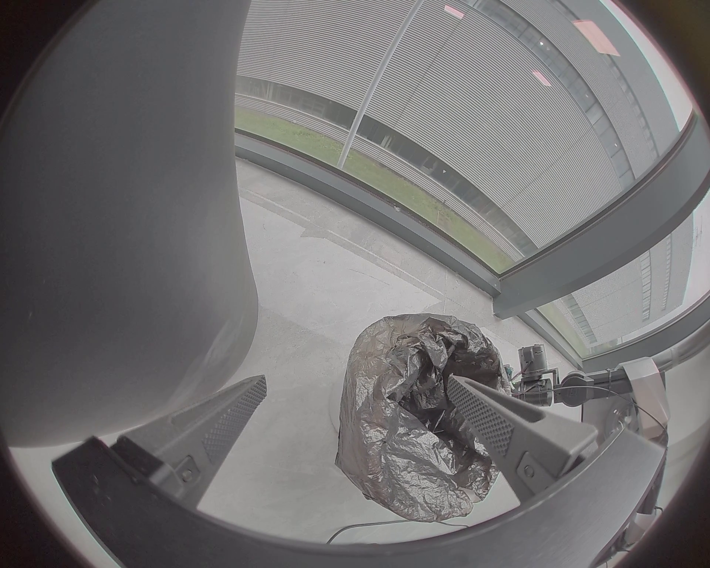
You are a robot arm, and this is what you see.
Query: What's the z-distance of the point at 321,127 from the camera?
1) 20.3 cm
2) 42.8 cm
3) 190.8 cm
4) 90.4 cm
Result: 2)
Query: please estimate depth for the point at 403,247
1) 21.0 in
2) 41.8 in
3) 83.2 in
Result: 1)
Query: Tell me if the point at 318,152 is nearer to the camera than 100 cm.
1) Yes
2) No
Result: 1)
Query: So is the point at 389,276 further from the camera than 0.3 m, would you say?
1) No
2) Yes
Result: 2)
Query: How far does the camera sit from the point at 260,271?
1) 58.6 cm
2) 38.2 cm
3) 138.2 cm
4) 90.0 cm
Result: 2)
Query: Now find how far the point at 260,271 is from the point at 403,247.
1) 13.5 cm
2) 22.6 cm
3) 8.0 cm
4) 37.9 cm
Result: 4)
